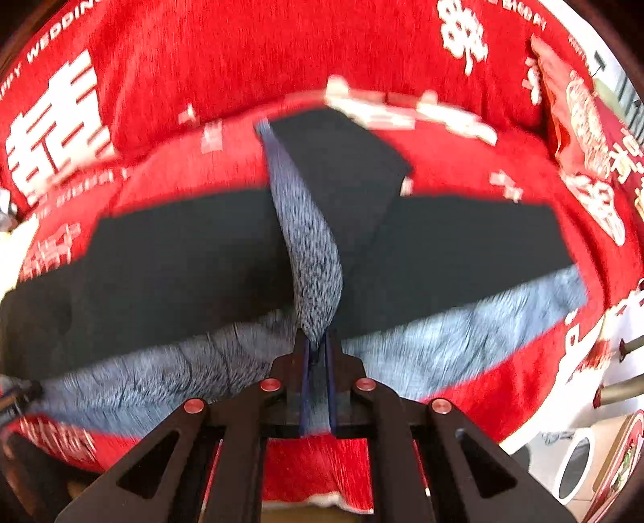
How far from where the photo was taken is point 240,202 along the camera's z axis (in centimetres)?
20.2

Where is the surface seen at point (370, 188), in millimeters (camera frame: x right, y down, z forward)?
(50, -78, 212)

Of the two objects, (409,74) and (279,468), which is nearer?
(279,468)

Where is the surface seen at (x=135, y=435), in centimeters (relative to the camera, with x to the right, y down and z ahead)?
(-13.3, 11.9, 11.6)

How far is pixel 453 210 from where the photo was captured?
20.3cm

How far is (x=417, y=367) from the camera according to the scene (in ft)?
0.502

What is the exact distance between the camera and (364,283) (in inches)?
6.71

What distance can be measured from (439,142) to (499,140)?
0.199 metres

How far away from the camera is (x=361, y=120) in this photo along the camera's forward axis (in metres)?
0.323

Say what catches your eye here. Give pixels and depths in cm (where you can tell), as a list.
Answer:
- white cup (576, 462)
- pants (162, 262): 17.4 cm
- patterned pack (582, 121)

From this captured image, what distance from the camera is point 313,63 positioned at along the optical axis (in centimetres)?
28.9

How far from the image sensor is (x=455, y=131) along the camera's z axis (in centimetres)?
33.0

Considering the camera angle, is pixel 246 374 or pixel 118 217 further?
pixel 118 217

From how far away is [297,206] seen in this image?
0.177 meters

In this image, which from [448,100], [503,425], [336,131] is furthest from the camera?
[448,100]

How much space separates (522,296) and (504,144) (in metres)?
0.368

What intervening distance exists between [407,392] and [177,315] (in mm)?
169

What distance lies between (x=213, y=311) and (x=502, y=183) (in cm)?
36.5
